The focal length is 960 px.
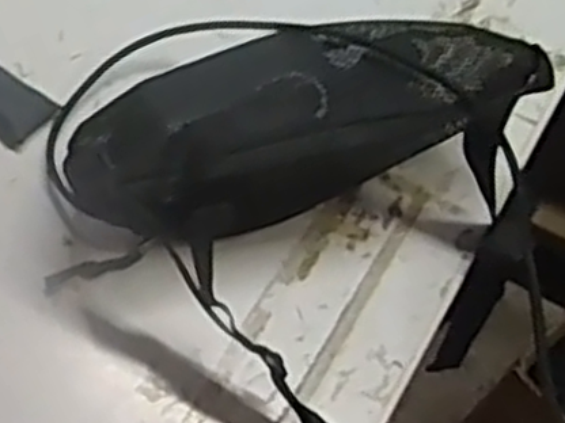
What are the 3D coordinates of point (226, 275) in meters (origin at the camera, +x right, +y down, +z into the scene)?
(-0.036, 0.040, 0.595)

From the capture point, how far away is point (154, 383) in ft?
1.786

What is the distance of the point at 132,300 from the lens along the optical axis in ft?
1.891

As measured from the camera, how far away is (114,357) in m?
0.551

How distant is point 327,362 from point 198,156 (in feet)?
0.467

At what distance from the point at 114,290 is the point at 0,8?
0.842 ft

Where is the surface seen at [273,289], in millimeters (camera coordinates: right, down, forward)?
(-6, 48, 593)

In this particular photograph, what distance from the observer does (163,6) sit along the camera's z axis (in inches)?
28.33

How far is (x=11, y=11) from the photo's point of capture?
70.5 cm

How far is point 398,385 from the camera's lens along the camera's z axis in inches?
22.37

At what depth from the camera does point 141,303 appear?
0.577 metres

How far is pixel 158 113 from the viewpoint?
57.6 centimetres

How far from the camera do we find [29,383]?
21.08 inches

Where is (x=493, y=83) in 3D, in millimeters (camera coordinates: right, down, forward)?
(124, -75, 595)

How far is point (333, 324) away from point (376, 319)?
0.029 metres
